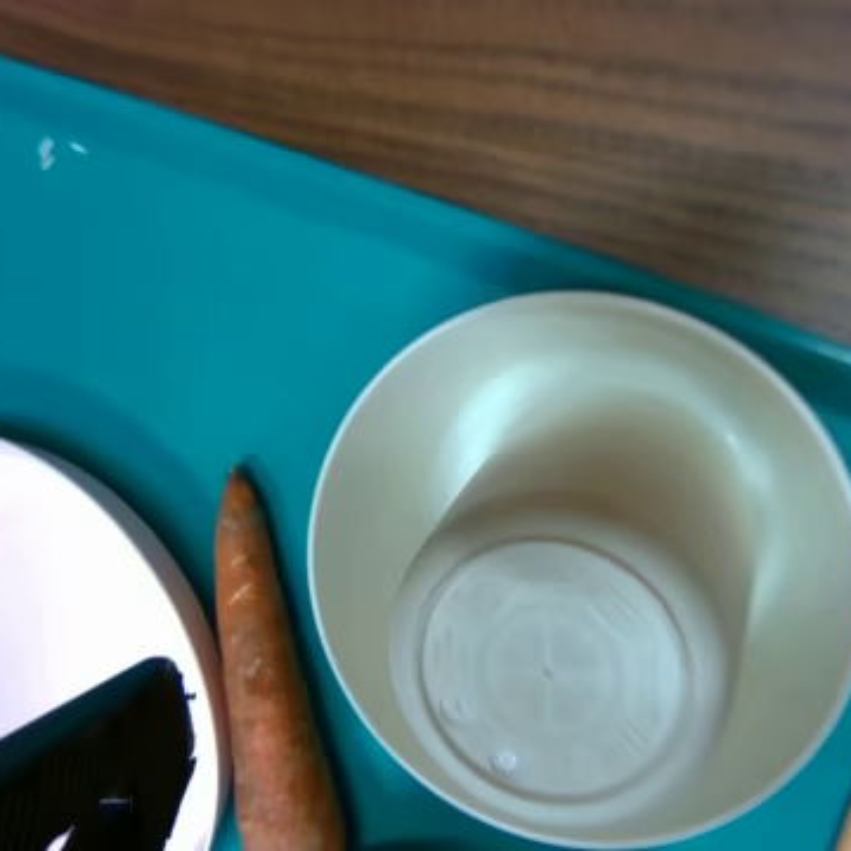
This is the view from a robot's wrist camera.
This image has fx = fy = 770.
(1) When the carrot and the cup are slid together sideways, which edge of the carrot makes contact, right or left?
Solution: Right.
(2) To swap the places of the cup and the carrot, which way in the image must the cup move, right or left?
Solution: Left.
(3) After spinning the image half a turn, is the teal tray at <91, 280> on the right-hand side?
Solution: Yes.
